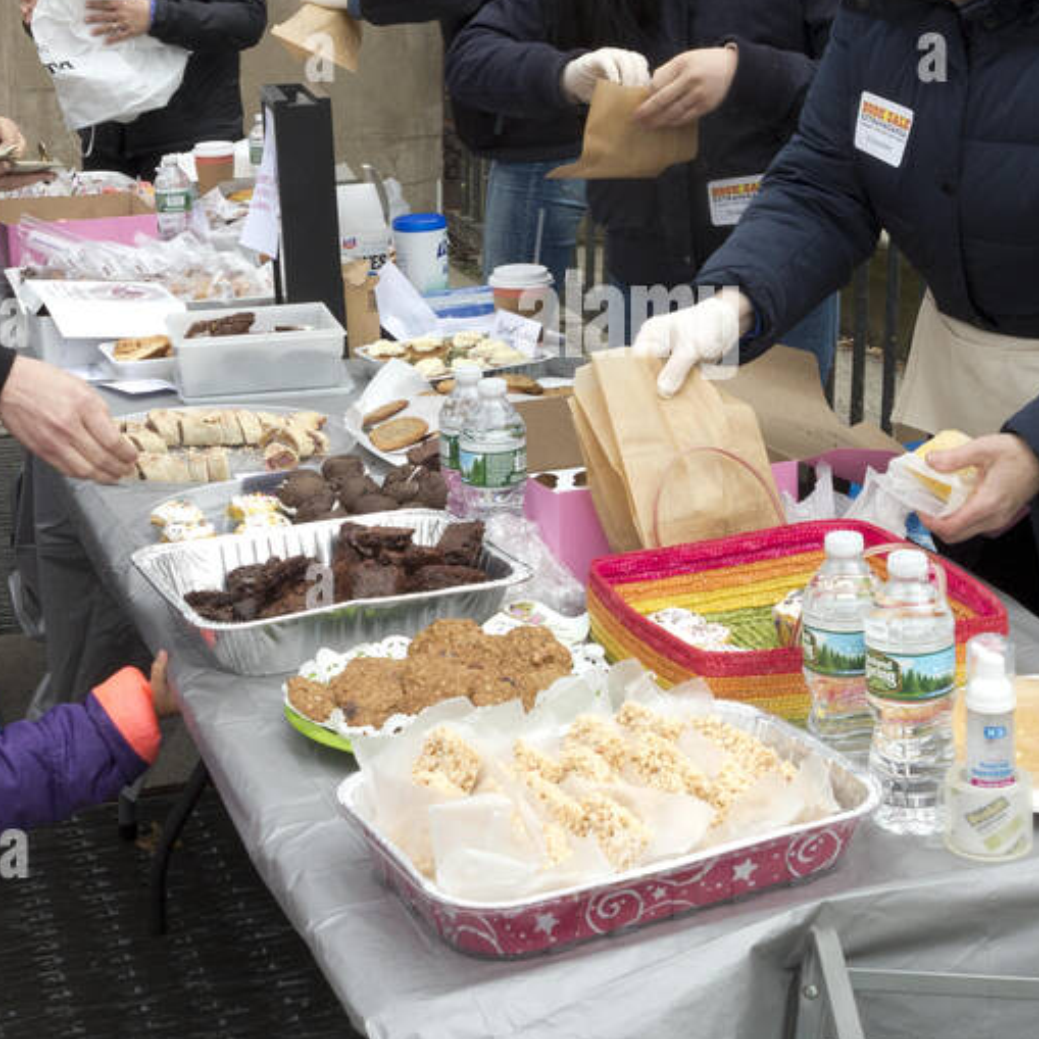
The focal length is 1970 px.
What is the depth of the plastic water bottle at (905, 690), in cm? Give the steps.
Edge pixels: (907, 547), (919, 836)
Actual size ≈ 30.9 cm
Size in the image = √((919 - 907)² + (836 - 547)²) = 289 px
Depth = focal length × actual size / size in the image = 1970 × 30.9 / 289 = 210.6 cm
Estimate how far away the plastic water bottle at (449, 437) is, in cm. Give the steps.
Edge pixels: (462, 360), (448, 509)
Actual size ≈ 23.2 cm
Size in the image = √((462 - 448)² + (509 - 360)²) = 150 px
Depth = focal length × actual size / size in the image = 1970 × 23.2 / 150 = 304.7 cm
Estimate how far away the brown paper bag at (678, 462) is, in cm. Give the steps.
Edge pixels: (629, 348), (678, 545)
Actual size ≈ 28.4 cm
Size in the image = √((678 - 629)² + (545 - 348)²) = 203 px
Depth = focal length × actual size / size in the image = 1970 × 28.4 / 203 = 275.6 cm
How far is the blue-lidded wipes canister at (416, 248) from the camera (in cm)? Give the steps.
Edge pixels: (425, 211), (425, 295)
Actual size ≈ 19.2 cm
Size in the image = 295 - 211 = 84 px
Depth = focal length × actual size / size in the image = 1970 × 19.2 / 84 = 450.3 cm
